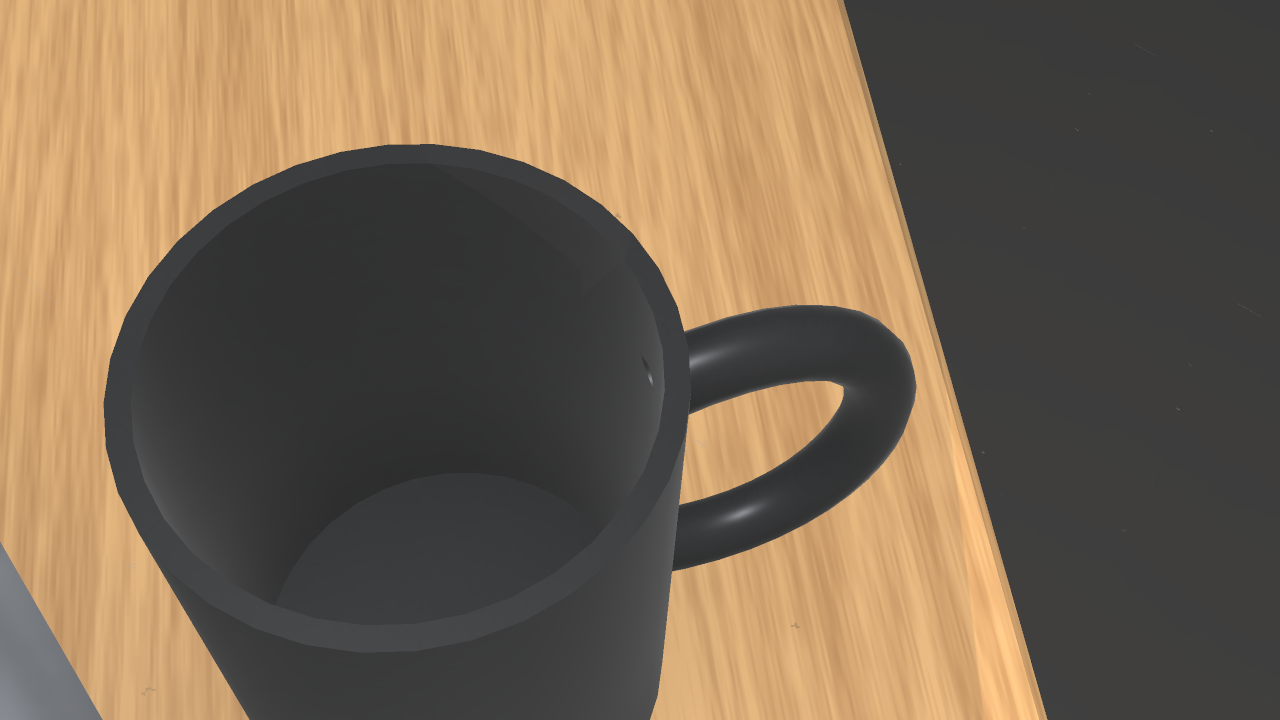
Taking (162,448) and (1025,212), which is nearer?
(162,448)

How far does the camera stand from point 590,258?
0.20 metres

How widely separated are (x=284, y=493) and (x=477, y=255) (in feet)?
0.19

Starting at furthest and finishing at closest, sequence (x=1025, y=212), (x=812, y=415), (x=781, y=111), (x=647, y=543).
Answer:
(x=1025, y=212), (x=781, y=111), (x=812, y=415), (x=647, y=543)

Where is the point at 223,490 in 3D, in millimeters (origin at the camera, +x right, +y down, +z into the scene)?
(-58, 18, 223)

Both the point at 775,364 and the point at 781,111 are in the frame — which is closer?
the point at 775,364

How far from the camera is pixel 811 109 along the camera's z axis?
31.9cm

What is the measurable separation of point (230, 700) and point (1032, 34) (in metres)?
1.09

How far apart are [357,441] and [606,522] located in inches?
1.66

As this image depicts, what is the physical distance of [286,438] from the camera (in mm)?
236

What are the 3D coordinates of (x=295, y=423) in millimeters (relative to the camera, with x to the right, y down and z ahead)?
(-51, 9, 236)

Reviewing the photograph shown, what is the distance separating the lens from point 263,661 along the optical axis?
17.8 cm

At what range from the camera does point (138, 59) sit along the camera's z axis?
1.052 ft

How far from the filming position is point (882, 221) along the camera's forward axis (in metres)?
0.30

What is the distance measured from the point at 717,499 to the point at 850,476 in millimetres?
22

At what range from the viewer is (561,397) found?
0.24 meters

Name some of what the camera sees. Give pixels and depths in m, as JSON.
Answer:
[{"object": "mug", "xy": [452, 439], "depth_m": 0.261}]

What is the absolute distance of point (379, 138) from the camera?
0.31 m
